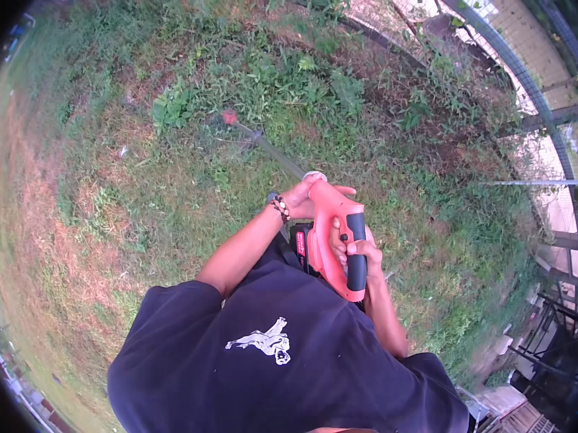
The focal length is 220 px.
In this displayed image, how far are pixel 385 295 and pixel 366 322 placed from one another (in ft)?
0.20

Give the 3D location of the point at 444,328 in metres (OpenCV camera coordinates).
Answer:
(1.298, 0.969, 1.354)

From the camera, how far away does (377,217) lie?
4.328 feet

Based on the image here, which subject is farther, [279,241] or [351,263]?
[279,241]

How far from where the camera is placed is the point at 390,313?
1.204ft

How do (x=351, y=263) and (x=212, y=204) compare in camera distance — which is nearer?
(x=351, y=263)

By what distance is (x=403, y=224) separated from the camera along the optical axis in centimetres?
130.0

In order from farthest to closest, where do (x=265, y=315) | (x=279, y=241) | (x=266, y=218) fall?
(x=279, y=241), (x=266, y=218), (x=265, y=315)

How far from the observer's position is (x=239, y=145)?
1218mm

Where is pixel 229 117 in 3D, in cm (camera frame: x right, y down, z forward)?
(-32.3, -52.8, 107.9)

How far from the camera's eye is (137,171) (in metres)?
1.18

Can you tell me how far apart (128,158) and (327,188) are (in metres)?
1.44

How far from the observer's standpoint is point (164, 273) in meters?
1.23

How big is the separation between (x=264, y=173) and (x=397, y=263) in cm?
102.2

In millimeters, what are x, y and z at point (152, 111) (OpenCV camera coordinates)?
(-885, -661, 1114)

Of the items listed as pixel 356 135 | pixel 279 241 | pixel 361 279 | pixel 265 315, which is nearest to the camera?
pixel 265 315

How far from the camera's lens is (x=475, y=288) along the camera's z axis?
136.0 centimetres

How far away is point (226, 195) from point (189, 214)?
0.27m

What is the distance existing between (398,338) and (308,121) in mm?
1219

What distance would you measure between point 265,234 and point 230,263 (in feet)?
0.32

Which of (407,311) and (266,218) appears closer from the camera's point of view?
(266,218)

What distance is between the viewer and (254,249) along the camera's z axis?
1.380ft

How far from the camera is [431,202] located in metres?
1.28
